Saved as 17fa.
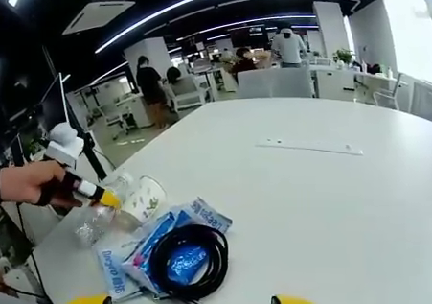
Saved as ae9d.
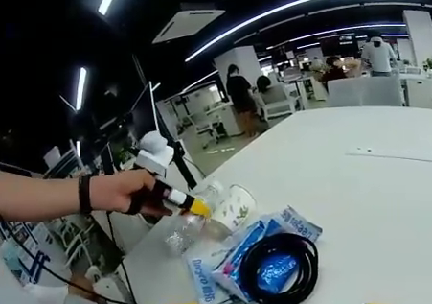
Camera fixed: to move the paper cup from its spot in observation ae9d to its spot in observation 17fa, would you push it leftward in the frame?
Yes.
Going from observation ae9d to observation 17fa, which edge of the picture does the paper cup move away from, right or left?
Right.
